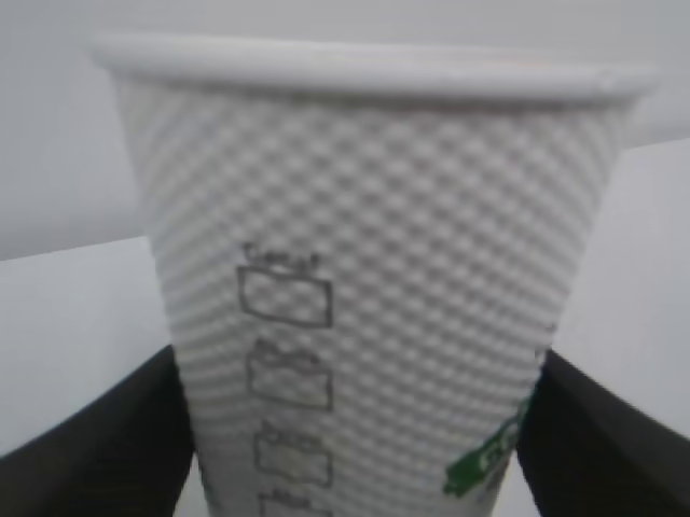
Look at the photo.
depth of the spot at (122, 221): 0.265 m
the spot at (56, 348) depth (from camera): 0.187 m
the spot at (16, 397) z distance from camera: 0.170 m
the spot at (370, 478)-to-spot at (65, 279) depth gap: 0.141 m
